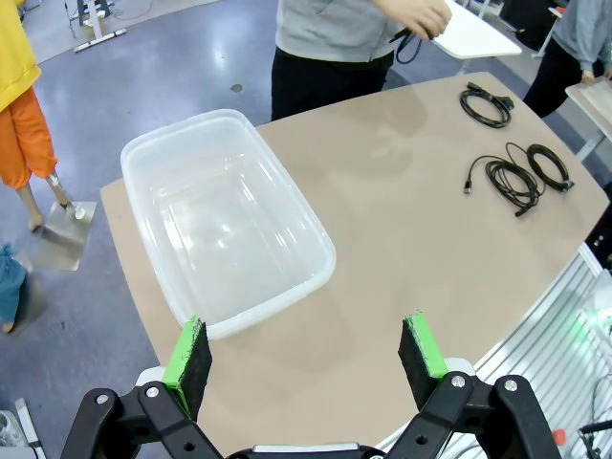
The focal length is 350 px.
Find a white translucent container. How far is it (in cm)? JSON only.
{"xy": [239, 248], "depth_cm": 53.1}
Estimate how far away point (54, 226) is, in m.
1.432
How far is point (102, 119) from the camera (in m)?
1.859
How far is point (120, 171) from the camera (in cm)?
167.8
